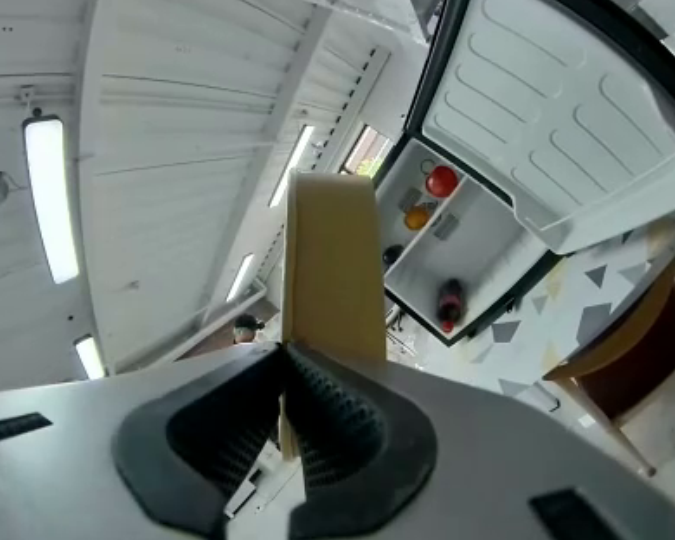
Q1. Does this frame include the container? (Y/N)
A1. Y

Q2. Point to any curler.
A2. I can't tell, because I don't see any curler.

